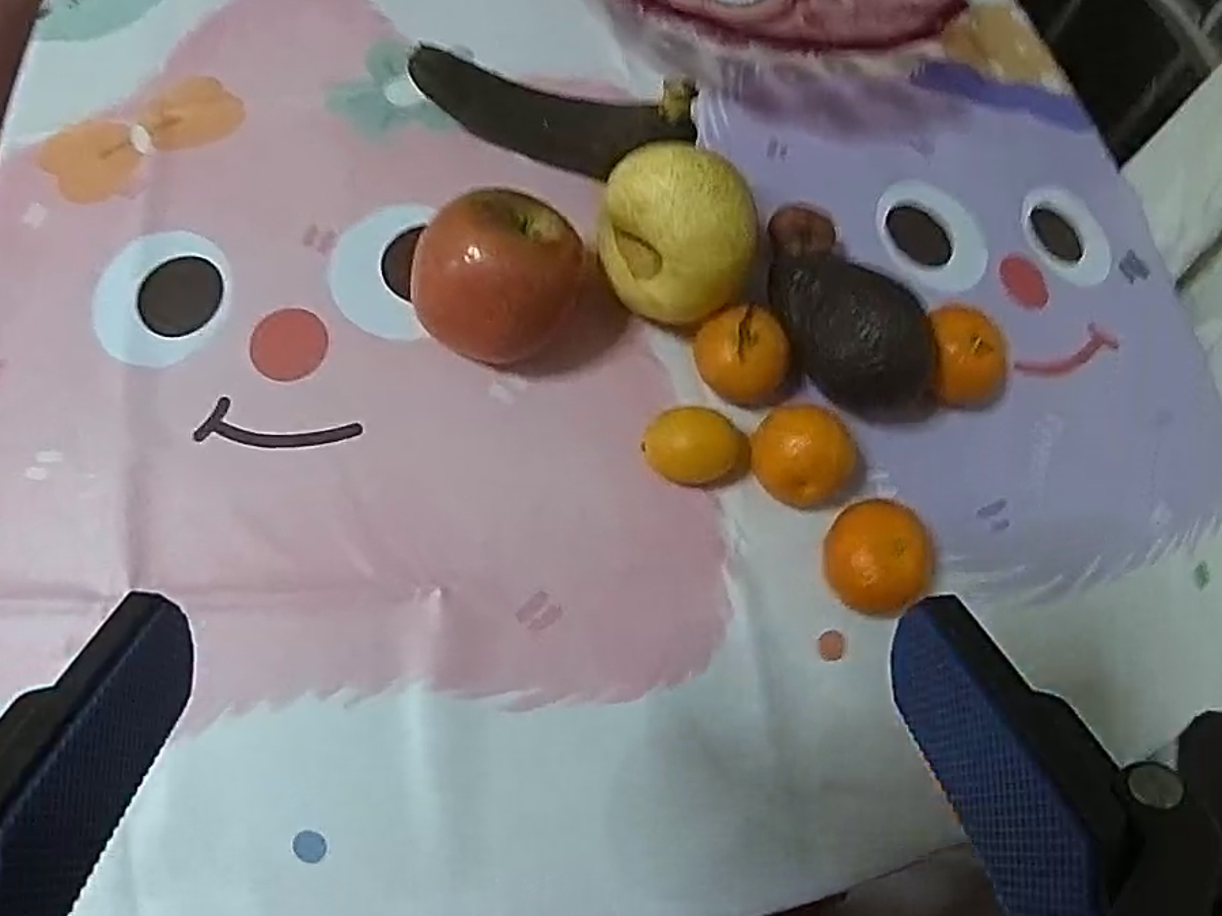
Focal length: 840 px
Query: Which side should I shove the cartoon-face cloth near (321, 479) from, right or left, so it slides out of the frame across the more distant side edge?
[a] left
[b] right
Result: [a] left
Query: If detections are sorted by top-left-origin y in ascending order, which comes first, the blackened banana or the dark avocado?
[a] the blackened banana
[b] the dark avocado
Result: [a] the blackened banana
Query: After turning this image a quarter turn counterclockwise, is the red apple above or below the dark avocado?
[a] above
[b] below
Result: [b] below
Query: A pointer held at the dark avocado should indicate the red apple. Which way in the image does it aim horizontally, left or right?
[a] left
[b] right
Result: [a] left
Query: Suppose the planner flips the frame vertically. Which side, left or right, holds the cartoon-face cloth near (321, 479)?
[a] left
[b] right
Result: [a] left
